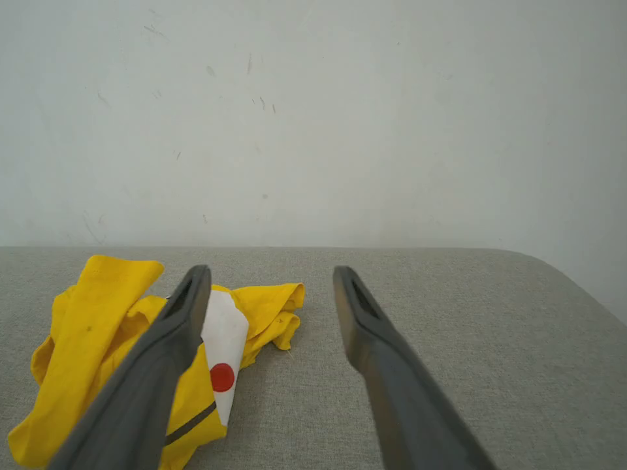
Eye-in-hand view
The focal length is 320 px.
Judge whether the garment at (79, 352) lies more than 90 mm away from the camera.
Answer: Yes.
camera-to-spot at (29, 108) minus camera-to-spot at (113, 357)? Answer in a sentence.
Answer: I'd say 320 mm.
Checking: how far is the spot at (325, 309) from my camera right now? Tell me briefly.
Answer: Close to 353 mm.
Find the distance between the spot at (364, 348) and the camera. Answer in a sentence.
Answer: That's 82 mm.
